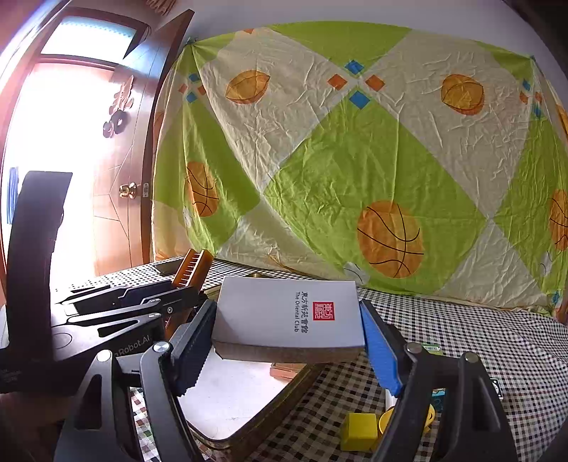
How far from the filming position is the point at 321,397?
0.18 metres

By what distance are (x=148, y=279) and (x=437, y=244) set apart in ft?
2.11

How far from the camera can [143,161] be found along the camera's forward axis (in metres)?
0.63

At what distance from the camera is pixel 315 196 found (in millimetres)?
463

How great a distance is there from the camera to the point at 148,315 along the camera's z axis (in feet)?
0.33

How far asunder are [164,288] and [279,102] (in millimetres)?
487

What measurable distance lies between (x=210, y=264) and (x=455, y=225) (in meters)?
0.46

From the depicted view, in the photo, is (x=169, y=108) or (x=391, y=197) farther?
(x=169, y=108)

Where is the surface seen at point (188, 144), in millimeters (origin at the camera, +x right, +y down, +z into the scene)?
(-299, -304, 567)

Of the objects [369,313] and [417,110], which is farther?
[417,110]

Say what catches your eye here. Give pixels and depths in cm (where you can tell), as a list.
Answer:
- checked cloth (497,341)
- grey box (288,315): 10.4 cm

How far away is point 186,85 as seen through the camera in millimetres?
549

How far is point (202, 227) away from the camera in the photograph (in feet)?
1.95

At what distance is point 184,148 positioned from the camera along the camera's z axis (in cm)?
57.7

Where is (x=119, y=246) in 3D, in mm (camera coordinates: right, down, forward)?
(-763, 8, 780)

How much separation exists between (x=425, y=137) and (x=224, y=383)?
0.54m

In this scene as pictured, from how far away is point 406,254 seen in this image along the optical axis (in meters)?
0.41

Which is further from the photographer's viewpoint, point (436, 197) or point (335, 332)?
point (436, 197)
